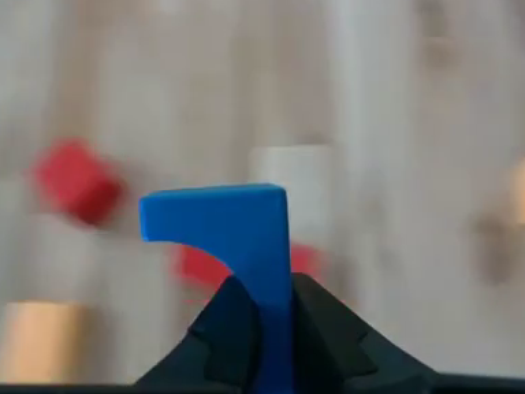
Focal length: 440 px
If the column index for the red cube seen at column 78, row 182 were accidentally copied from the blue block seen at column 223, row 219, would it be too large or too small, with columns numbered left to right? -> Too large
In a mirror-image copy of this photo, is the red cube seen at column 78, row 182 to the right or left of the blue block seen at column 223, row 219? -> Right
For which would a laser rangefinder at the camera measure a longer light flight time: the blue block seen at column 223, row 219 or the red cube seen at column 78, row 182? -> The red cube
